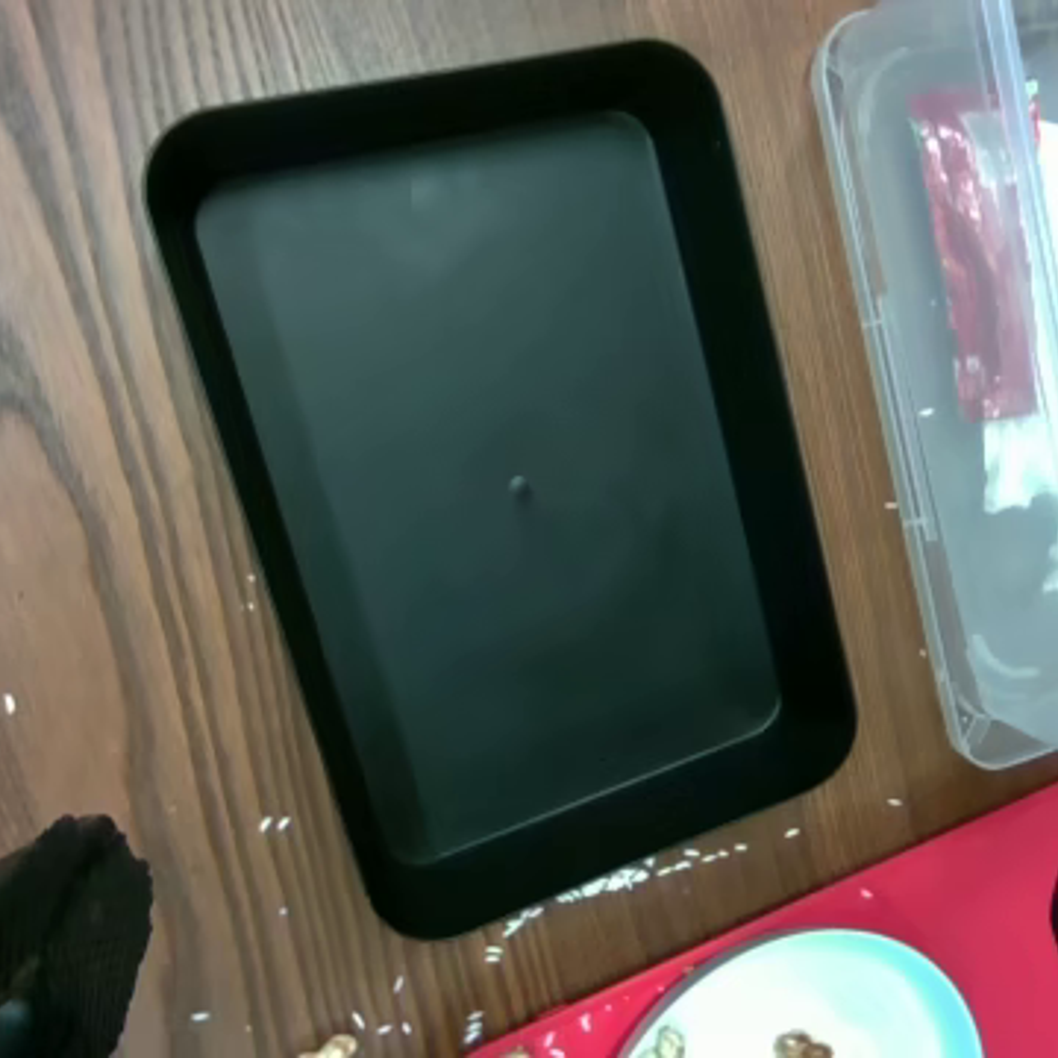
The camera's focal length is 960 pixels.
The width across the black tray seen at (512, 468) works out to 196 mm.
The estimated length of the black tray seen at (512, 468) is 284 mm.
